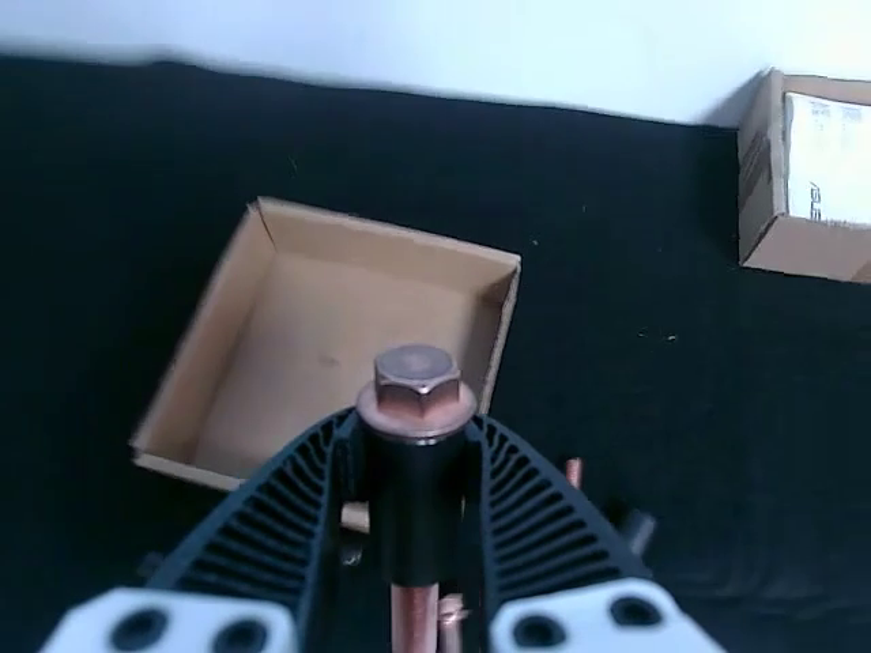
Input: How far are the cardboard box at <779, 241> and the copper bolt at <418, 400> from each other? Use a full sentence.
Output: The estimated distance from the copper bolt at <418, 400> to the cardboard box at <779, 241> is 30.4 centimetres.
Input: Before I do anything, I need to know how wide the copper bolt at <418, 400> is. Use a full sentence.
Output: The copper bolt at <418, 400> is approximately 2.0 centimetres in width.
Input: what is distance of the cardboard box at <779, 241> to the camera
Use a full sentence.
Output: Along the camera's viewing axis, the cardboard box at <779, 241> is 33.9 centimetres out.
